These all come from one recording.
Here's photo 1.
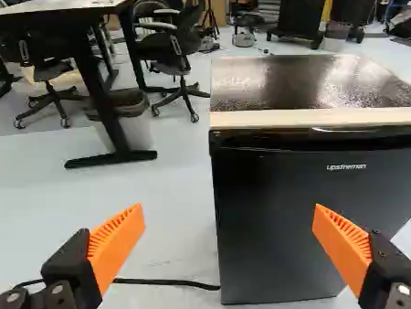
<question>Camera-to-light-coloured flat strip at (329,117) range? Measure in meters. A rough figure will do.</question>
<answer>Its depth is about 0.4 m.</answer>
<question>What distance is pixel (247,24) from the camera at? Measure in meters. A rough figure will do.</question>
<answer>Around 4.0 m.</answer>
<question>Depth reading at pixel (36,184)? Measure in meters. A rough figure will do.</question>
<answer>Close to 1.4 m.</answer>
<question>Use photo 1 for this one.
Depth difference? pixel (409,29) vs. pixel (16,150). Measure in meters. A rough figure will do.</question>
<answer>Around 1.9 m deeper.</answer>
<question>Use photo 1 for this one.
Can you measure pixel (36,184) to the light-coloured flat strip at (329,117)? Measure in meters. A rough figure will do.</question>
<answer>They're about 1.6 m apart.</answer>
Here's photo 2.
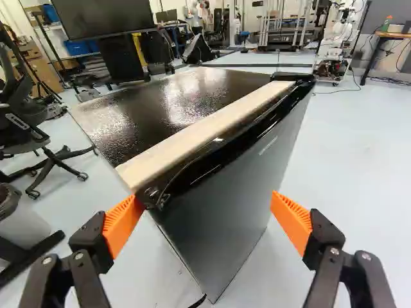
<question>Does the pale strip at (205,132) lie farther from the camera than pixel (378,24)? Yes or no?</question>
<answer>no</answer>
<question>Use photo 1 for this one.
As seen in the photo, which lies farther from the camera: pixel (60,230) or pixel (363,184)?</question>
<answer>The farther one is pixel (60,230).</answer>
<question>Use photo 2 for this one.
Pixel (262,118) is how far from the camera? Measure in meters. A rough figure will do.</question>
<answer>About 0.3 m from the camera.</answer>
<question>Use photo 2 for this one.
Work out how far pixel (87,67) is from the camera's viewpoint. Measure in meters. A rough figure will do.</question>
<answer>Estimated at 3.4 m.</answer>
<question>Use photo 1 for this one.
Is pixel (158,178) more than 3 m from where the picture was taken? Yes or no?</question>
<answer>no</answer>
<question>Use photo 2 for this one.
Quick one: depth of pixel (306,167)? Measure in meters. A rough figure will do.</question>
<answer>Maybe 1.2 m.</answer>
